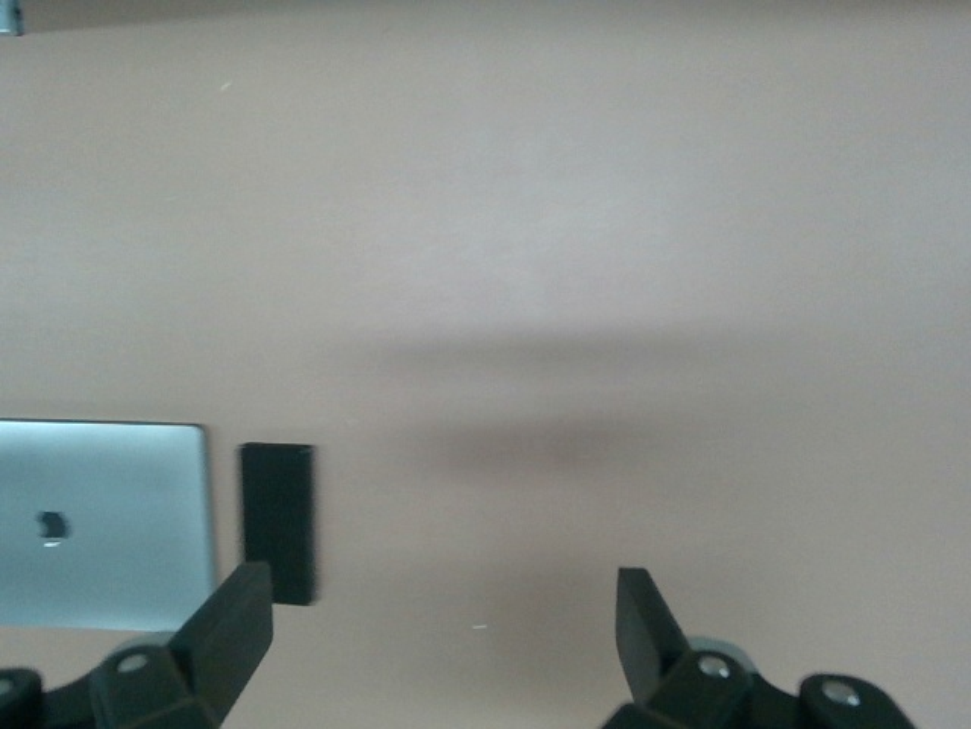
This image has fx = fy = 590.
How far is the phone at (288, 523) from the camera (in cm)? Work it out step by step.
Actual size ≈ 7.0 cm
Opposite edges: (242, 524), (314, 523)
Apparent size = √((314 − 242)² + (524 − 523)²) = 72 px
Depth = focal length × actual size / apparent size = 590 × 7.0 / 72 = 57.4 cm
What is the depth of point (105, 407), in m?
0.559
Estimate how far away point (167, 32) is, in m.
0.505
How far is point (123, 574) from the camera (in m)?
0.576
